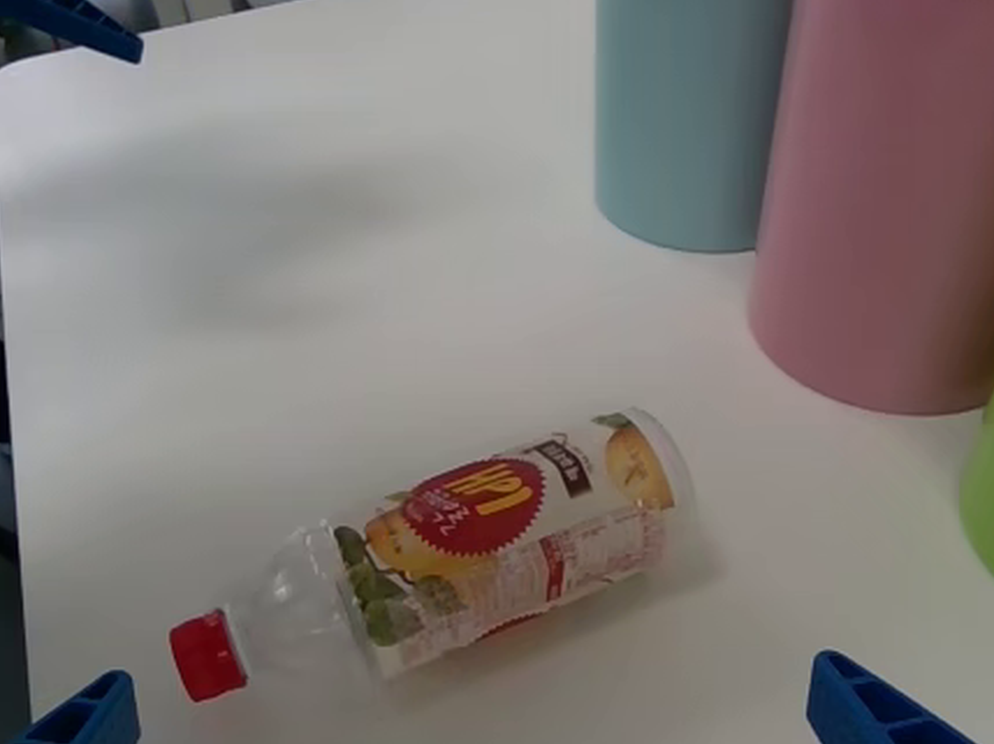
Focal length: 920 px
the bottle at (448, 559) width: 6.5 cm
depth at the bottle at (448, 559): 34.1 cm
